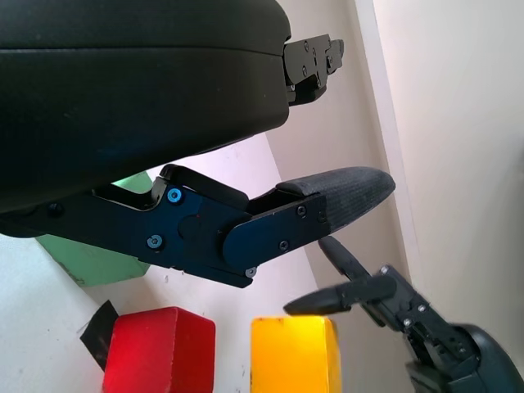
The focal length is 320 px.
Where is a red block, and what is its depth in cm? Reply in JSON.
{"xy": [162, 348], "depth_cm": 18.0}
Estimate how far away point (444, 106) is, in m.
0.681
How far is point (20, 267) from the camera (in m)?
0.156
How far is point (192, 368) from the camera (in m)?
0.190
